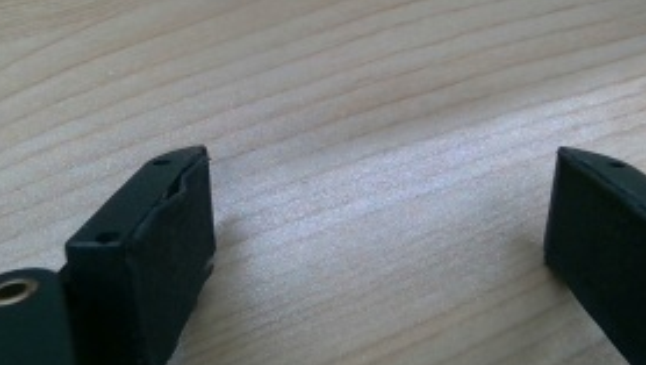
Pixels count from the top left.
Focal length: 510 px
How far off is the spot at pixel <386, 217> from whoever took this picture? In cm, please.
Roughly 10.9cm.
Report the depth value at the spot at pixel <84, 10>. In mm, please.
Roughly 136mm.
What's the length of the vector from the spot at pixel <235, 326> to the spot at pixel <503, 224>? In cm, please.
Roughly 5.9cm.
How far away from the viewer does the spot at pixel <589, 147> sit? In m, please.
Roughly 0.116m.
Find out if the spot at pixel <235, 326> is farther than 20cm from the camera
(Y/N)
N.
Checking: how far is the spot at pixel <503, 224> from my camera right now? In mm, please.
Roughly 108mm.
